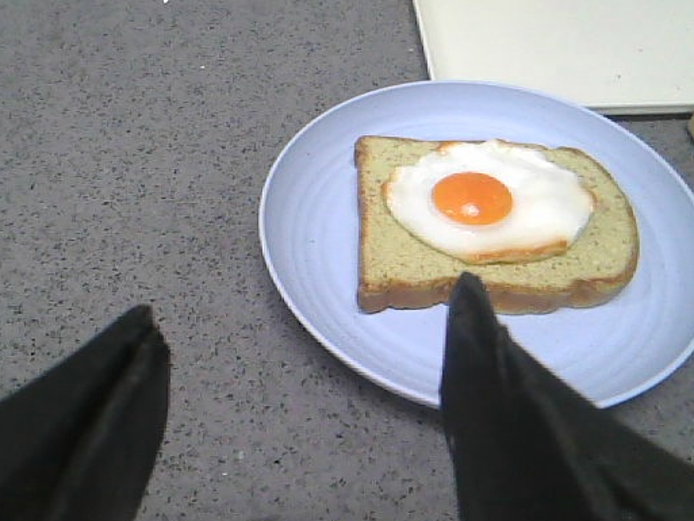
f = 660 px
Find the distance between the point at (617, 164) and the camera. about 15.3 inches
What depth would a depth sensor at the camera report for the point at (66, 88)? about 17.9 inches
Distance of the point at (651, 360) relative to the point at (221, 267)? about 8.4 inches
